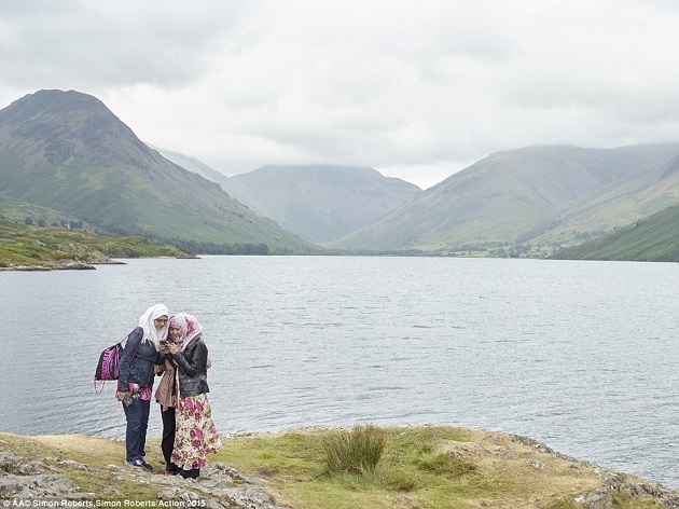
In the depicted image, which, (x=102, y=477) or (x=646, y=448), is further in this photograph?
(x=646, y=448)

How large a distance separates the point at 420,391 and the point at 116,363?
27929 mm

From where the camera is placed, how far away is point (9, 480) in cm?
1065

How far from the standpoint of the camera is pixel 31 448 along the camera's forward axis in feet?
46.2

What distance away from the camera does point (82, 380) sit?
41.1m

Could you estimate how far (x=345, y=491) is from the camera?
14648 mm

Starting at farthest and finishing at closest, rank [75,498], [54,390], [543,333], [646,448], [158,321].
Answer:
[543,333]
[54,390]
[646,448]
[158,321]
[75,498]

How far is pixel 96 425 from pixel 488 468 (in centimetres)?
2158

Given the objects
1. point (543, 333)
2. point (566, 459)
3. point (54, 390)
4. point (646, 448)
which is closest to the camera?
point (566, 459)

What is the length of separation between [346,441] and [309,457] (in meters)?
2.25

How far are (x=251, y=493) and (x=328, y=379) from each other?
30.4 meters

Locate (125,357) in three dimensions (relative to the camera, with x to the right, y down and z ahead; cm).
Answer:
(-522, 251, 1440)

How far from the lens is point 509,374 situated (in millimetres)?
45938

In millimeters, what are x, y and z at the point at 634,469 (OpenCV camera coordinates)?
(12458, 9087, 24922)

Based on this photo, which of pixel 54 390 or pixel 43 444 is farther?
pixel 54 390

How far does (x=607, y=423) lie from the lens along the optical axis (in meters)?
32.3

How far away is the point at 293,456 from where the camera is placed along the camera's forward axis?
18.8 meters

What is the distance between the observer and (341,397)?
3769 centimetres

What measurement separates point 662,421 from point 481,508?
2340 cm

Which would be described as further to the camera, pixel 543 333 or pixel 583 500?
pixel 543 333

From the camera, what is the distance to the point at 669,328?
76.6m

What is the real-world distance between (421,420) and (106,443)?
19.8 metres

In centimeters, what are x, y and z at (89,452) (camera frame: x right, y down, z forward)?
(-646, 512, 1526)
